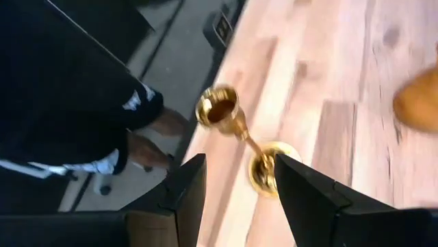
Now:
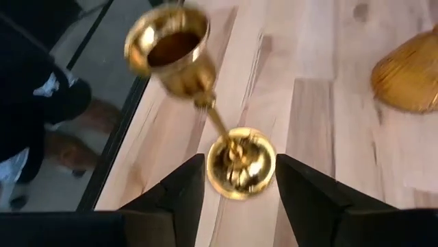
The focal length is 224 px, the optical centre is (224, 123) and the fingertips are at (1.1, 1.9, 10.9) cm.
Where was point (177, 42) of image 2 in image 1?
[223, 106]
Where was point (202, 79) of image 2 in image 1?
[238, 125]
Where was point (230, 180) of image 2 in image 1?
[267, 183]
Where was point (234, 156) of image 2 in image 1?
[268, 165]
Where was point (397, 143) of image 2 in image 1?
[412, 160]
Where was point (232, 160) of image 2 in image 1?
[267, 169]
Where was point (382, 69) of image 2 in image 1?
[403, 94]
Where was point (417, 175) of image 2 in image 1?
[427, 188]
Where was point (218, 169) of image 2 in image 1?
[256, 174]
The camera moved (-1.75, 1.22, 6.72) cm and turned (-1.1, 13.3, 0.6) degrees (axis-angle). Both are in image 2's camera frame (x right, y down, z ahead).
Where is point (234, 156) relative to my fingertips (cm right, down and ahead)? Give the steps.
Same point in image 1: (268, 165)
Lens distortion: small
Corrected for the turn = (268, 165) rotated by (1.1, -13.3, -0.6) degrees = (216, 160)
Disparity in x = 216 - 234 = -18 px
Pixels from centre = 216 - 224 = -8 px
Depth = (focal length × move right - pixels from centre × move ahead) / disparity = (224 × (-1.75) - (-8) × 6.72) / (-18) = (-392 - (-53.76)) / (-18) = -338.24 / (-18) = 18.8 cm
Right of the camera = (x - centre x) × depth / focal length = (234 - 224) × 18.8 / 224 = 0.8 cm
Down from the camera = (y - centre y) × depth / focal length = (156 - 123) × 18.8 / 224 = 2.8 cm
From the fingertips = (right, down, depth) - fingertips = (0.8, 2.8, 18.8) - (1.1, 1.9, 10.9) = (-0.3, 0.9, 7.9) cm
If I closed now, would that point be between the fingertips? no
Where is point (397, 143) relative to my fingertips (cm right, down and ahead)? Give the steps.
Same point in image 1: (412, 160)
Lens distortion: small
Corrected for the turn = (412, 160) rotated by (1.1, -13.3, -0.6) degrees = (337, 149)
Disparity in x = 337 - 397 = -60 px
Pixels from centre = 337 - 224 = 113 px
Depth = (focal length × move right - pixels from centre × move ahead) / disparity = (224 × (-1.75) - 113 × 6.72) / (-60) = (-392 - 759.36) / (-60) = -1151.36 / (-60) = 19.2 cm
Right of the camera ≈ 15.1 cm
Down from the camera ≈ 1.8 cm
From the fingertips = (right, down, depth) - fingertips = (15.1, 1.8, 19.2) - (1.1, 1.9, 10.9) = (14.0, -0.1, 8.3) cm
If I closed now, would that point be between the fingertips? no
